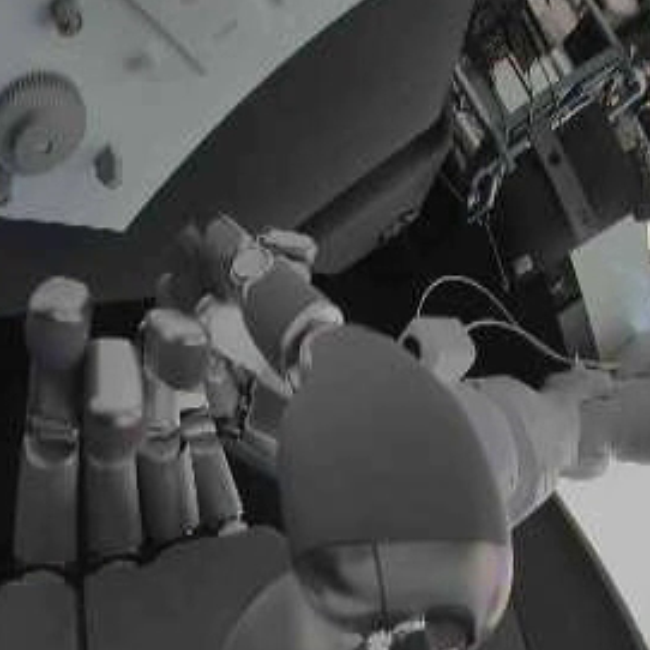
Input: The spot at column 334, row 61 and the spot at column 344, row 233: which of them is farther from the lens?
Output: The spot at column 344, row 233.
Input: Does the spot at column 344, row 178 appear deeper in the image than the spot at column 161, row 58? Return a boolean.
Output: True
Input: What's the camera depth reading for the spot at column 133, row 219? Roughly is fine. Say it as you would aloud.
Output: Twenty-nine centimetres.
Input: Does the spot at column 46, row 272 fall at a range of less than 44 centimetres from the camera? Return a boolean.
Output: True
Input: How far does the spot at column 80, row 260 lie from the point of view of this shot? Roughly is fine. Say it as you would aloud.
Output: Twenty-eight centimetres.
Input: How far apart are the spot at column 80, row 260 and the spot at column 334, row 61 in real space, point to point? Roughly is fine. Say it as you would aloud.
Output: Thirty-one centimetres.
